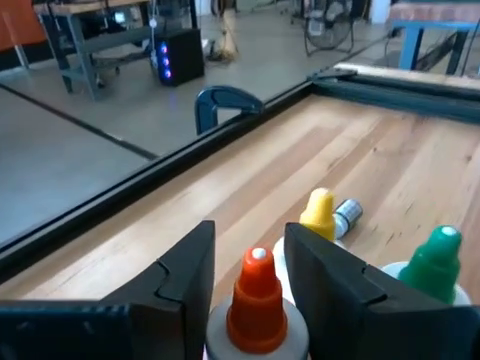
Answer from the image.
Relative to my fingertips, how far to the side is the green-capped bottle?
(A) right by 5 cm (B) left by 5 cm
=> (A)
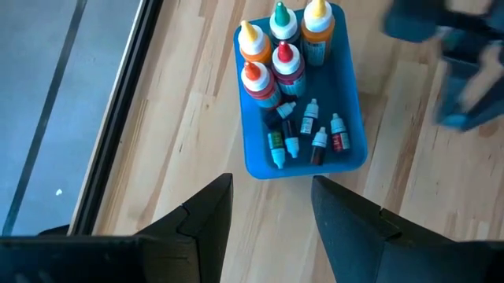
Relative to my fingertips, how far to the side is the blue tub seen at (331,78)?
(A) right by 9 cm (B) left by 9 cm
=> (A)
